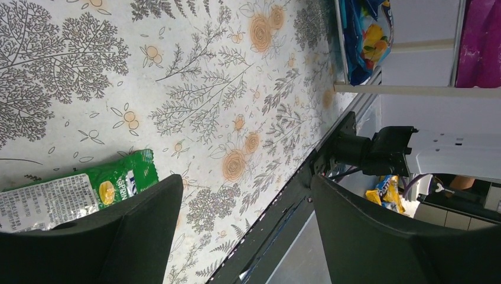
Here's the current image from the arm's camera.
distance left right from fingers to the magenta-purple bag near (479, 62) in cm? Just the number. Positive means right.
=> +31.1
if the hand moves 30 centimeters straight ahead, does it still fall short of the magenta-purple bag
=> no
